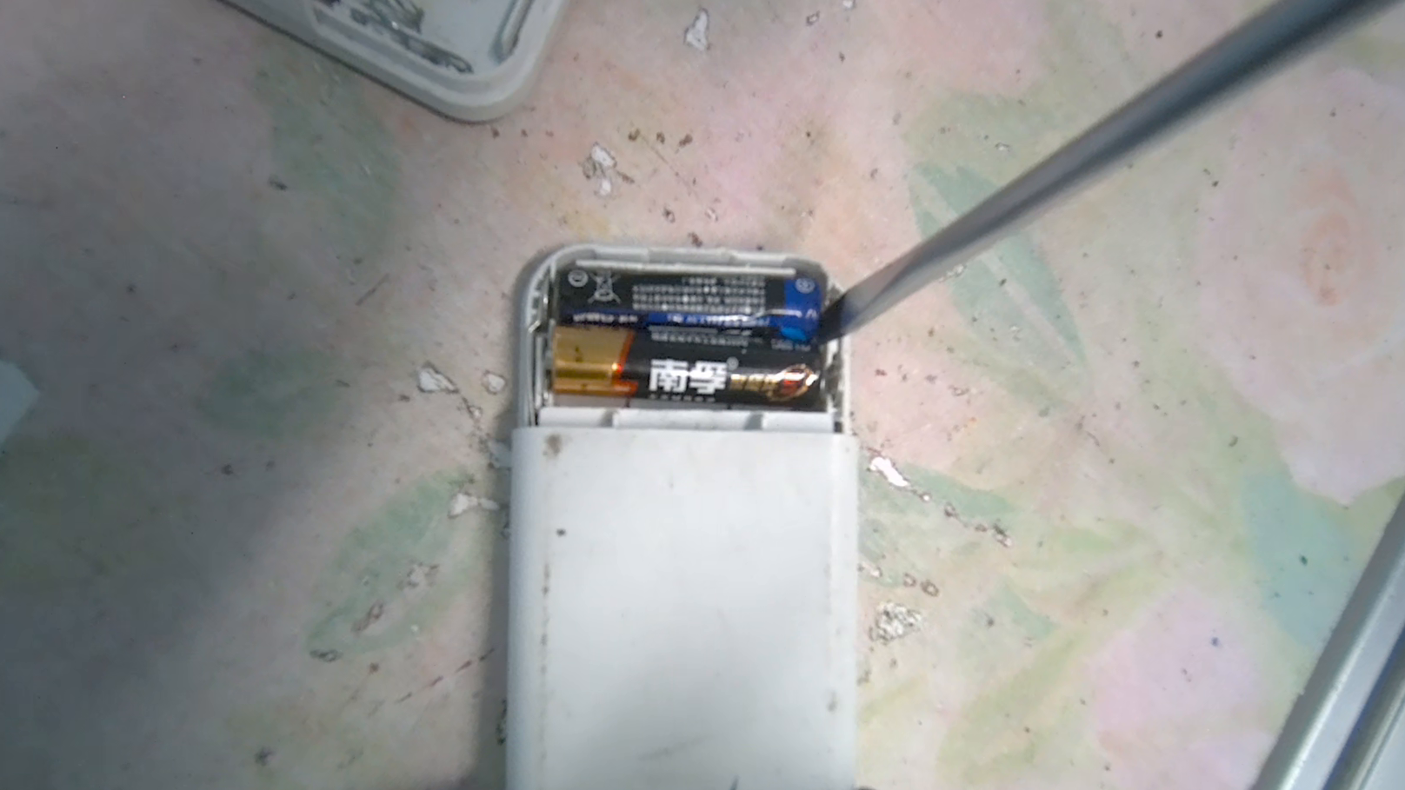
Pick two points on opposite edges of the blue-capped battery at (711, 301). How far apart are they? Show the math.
Actual size ≈ 4.3 cm
Opposite edges: (555, 300), (822, 303)
Apparent size = √((822 − 555)² + (303 − 300)²) = 267 px
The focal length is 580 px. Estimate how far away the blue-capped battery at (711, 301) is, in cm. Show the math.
Distance from the camera = focal length × actual size / apparent size = 580 × 4.3 / 267 = 9.3 cm
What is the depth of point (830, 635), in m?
0.086
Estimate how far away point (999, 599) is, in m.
0.117
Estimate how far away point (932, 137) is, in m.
0.117
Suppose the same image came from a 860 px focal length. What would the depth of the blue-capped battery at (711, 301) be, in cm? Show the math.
Distance from the camera = focal length × actual size / apparent size = 860 × 4.3 / 267 = 13.9 cm
